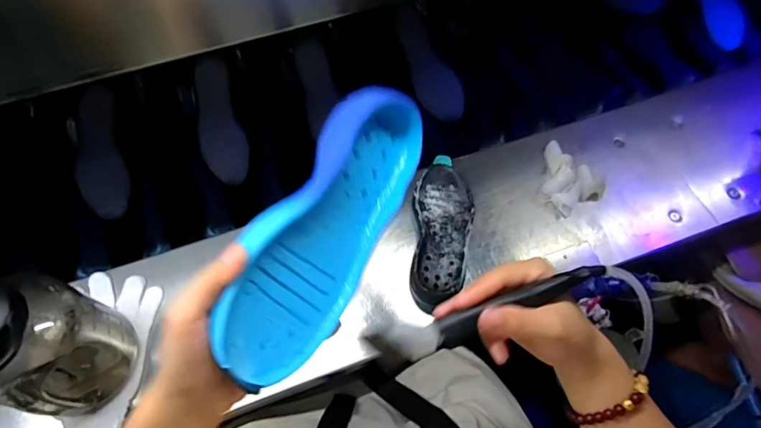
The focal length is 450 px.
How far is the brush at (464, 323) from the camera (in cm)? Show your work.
Edge pixels: (375, 362), (598, 265)
True size across the line of sight ≈ 16.3 cm
Size in the image = √((598 − 375)² + (362 − 265)²) = 243 px
Distance = focal length × true size / size in the image = 450 × 16.3 / 243 = 30.2 cm
